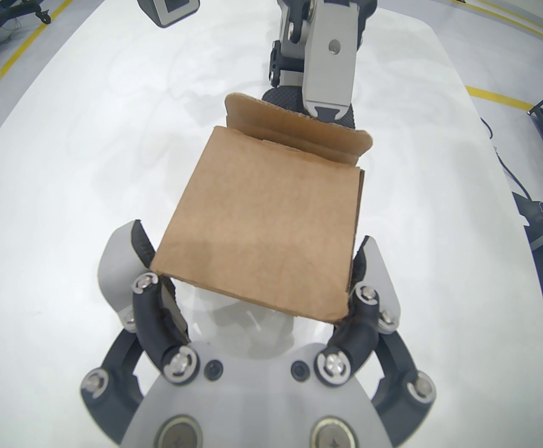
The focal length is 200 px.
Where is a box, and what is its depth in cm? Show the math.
Position in the image: (263, 220)
Opposite edges: (245, 300), (301, 114)
Size in the image = √((301 − 245)² + (300 − 114)²) = 194 px
Physical size ≈ 8.6 cm
Depth = focal length × physical size / size in the image = 200 × 8.6 / 194 = 8.9 cm
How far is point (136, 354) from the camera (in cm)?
7.8
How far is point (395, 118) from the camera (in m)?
0.243
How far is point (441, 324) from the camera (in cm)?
16.0
